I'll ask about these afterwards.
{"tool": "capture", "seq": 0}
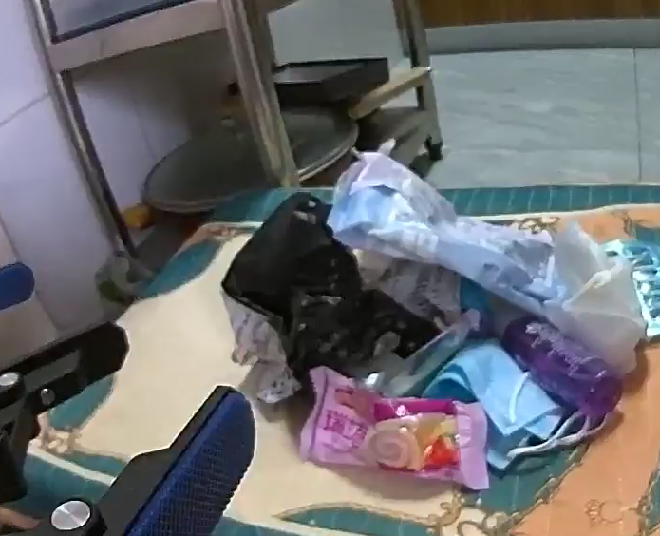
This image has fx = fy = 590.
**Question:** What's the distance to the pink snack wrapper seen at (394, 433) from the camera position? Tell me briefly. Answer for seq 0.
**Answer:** Looks like 30.0 cm.

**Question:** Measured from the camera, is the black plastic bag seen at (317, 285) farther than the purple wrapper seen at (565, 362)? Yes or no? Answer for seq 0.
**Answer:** yes

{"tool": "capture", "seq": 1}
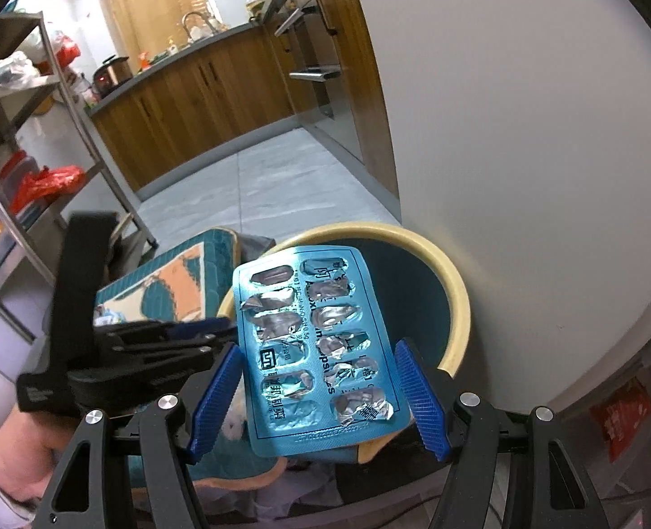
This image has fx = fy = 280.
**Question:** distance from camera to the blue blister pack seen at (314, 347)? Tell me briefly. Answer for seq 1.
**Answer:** I'd say 11.6 cm.

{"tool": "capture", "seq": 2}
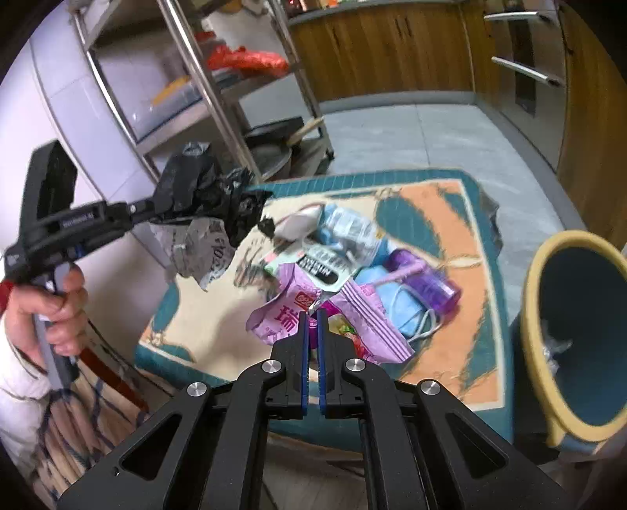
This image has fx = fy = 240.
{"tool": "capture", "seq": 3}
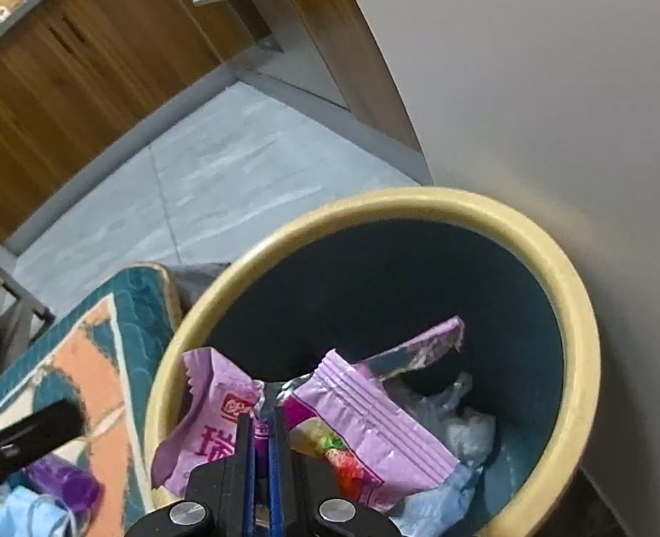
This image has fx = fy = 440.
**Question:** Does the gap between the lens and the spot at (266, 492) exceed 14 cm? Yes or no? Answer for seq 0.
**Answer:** yes

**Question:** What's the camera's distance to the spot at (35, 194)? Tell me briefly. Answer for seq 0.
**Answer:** 77.3 cm, roughly.

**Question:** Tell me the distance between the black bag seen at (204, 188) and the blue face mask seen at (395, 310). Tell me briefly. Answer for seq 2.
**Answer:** The distance is about 20.9 cm.

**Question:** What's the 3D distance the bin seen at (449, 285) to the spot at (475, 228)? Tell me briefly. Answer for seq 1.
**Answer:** About 6.2 cm apart.

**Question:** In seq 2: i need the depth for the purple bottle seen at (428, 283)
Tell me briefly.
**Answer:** Around 21.6 cm.

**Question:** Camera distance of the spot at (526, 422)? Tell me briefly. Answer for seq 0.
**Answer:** Somewhere near 30.1 cm.

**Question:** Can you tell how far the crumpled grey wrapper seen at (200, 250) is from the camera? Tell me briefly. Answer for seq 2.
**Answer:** Roughly 19.9 cm.

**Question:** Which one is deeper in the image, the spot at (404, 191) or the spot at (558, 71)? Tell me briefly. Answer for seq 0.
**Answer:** I'd go with the spot at (558, 71).

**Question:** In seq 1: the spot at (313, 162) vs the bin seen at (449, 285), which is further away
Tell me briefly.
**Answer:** The farther one is the spot at (313, 162).

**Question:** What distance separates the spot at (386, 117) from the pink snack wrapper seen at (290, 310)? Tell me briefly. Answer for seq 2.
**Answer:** The distance is about 144.0 cm.

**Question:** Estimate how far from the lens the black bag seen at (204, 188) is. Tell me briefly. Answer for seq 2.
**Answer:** 19.3 cm, roughly.

